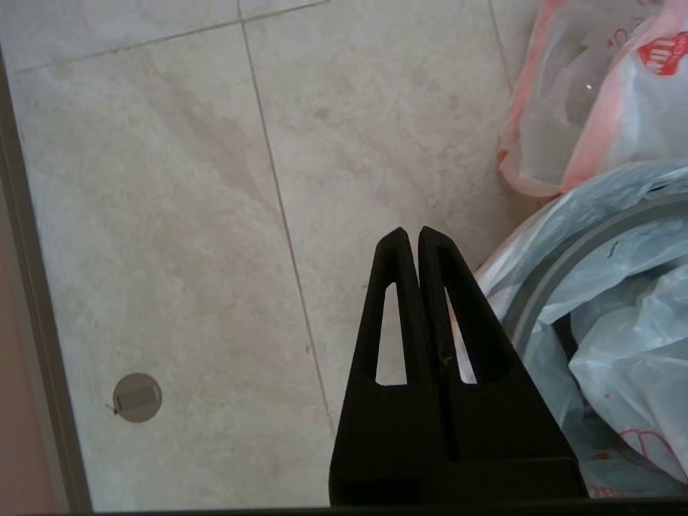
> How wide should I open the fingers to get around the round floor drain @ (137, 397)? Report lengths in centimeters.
To fit around the round floor drain @ (137, 397), the fingers should spread 6.4 cm.
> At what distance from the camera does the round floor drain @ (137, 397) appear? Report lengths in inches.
The distance from the camera to the round floor drain @ (137, 397) is 22.8 in.
